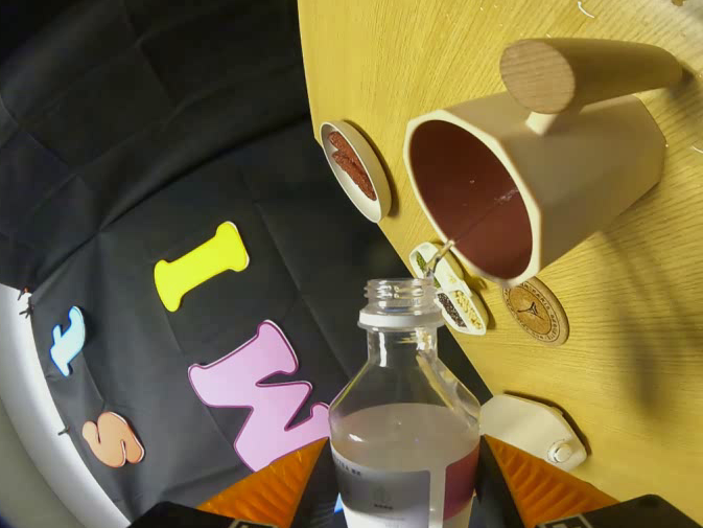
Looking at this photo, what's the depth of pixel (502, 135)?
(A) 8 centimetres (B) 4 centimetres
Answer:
(A)
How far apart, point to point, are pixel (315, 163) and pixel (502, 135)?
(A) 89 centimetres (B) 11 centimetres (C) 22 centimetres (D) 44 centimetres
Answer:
(A)
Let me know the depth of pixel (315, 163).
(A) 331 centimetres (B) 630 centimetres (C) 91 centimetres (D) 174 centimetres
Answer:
(C)
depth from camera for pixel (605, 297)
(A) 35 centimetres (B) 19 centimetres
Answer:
(B)
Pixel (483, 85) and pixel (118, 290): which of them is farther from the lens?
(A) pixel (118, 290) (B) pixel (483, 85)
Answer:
(A)
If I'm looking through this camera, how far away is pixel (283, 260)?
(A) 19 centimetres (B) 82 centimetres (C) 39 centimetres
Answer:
(B)
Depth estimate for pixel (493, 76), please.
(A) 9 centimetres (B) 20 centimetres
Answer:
(B)
